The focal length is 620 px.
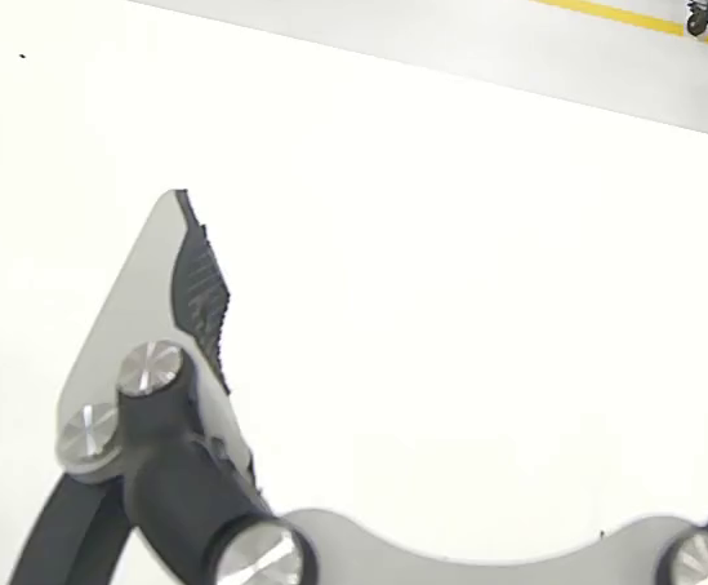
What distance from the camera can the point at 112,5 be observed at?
1.636 ft

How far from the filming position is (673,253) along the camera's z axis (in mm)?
382

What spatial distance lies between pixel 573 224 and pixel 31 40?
0.421 meters

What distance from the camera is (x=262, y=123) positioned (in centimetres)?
43.1

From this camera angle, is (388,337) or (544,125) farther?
(544,125)

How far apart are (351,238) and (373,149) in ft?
0.259

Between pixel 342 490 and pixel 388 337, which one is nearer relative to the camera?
pixel 342 490

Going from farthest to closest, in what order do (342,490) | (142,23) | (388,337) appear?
(142,23)
(388,337)
(342,490)

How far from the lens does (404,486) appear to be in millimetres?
306

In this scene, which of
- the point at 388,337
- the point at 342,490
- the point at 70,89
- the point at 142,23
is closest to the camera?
the point at 342,490

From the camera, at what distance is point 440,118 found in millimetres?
444

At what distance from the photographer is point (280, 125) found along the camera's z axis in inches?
16.95

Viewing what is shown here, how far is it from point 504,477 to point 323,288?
13.7cm

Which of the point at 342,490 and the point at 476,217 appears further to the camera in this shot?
the point at 476,217

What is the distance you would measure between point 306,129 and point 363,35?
1446mm

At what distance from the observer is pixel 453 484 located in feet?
1.006

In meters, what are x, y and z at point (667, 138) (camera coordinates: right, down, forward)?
(0.249, -0.117, 0.444)

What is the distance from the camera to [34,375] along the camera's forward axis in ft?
1.078

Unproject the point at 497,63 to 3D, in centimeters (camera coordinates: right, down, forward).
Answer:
(41.8, -65.6, 167.6)

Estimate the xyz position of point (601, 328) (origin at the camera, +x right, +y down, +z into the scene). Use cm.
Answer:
(14.5, 2.2, 35.1)

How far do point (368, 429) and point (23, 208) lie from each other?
0.237 metres

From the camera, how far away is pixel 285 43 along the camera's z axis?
1.581ft

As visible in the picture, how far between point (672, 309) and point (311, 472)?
0.228 m
